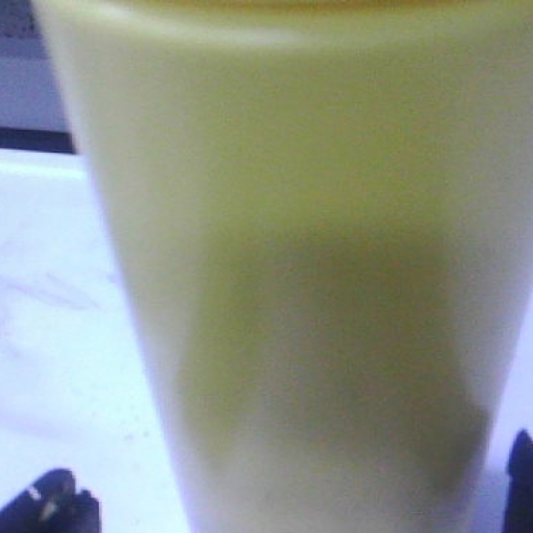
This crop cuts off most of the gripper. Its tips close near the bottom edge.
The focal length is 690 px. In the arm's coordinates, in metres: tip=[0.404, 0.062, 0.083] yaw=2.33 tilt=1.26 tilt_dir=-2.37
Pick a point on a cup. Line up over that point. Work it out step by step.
Cup: at (330, 177)
Spot straight below the gripper: (301, 529)
Error right in the image ≈ 0.005 m
Error up in the image ≈ -0.010 m (measured parallel to the ground, though from here the point appears above the landing spot)
Image right, in the arm's axes = (cos(yaw), sin(yaw)) = (cos(2.33), sin(2.33)) = (-0.688, 0.725)
Image up, in the arm's axes = (-sin(yaw), cos(yaw)) = (-0.725, -0.688)
Move = error right * image right + error up * image up = 0.005 * (-0.688, 0.725) + (-0.010) * (-0.725, -0.688) = (0.004, 0.011) m
New position = tip + move = (0.404, 0.062) + (0.004, 0.011) = (0.408, 0.073) m
Distance to move = sqrt(0.004^2 + 0.011^2) = 0.012 m
Lined up before the move (within 0.02 m)? 0.012 < 0.02, so yes
